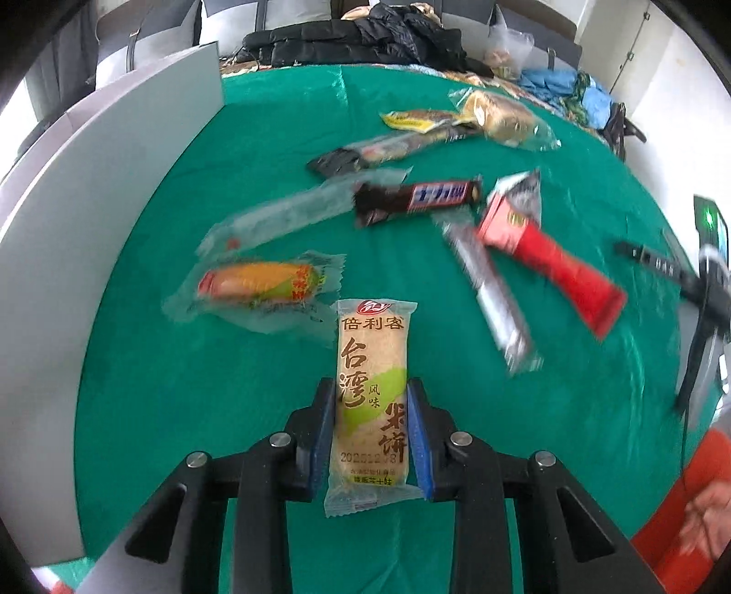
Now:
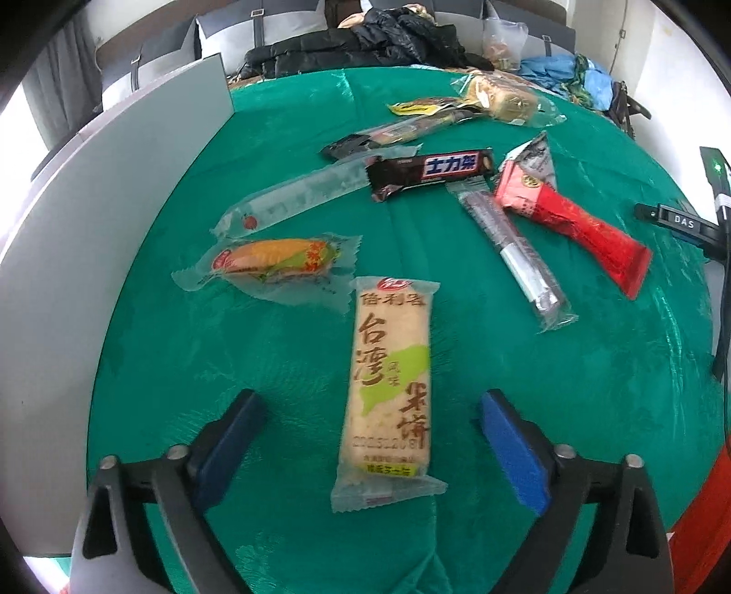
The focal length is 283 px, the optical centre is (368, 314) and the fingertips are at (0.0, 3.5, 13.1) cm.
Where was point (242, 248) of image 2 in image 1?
[227, 270]
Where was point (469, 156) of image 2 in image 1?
[458, 188]
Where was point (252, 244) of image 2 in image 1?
[237, 266]
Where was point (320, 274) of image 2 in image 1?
[307, 302]
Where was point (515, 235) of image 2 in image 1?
[493, 275]
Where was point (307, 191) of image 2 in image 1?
[293, 213]
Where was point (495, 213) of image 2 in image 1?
[477, 250]
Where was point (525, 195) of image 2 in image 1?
[508, 233]
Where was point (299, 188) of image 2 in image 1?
[284, 209]
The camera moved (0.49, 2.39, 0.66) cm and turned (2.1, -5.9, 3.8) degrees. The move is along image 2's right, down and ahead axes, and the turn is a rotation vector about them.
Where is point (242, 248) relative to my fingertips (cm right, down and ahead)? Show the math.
Same point in image 1: (227, 270)
Lens distortion: too large to triangulate
Estimated depth: about 14.0 cm
Right of the camera: about -6.9 cm
Down from the camera: about -3.6 cm
From the fingertips = (right, down, depth) - fingertips = (-6.9, -3.6, 14.0) - (0.0, 3.5, 13.1) = (-6.9, -7.1, 0.9) cm
Between the fingers? no
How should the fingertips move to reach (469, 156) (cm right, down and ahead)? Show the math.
Same point in image 1: (458, 188)
Lens distortion: too large to triangulate
Estimated depth: about 17.4 cm
Right of the camera: about 7.4 cm
Down from the camera: about -11.6 cm
From the fingertips = (right, down, depth) - fingertips = (7.4, -11.6, 17.4) - (0.0, 3.5, 13.1) = (7.4, -15.1, 4.3) cm
Between the fingers? no
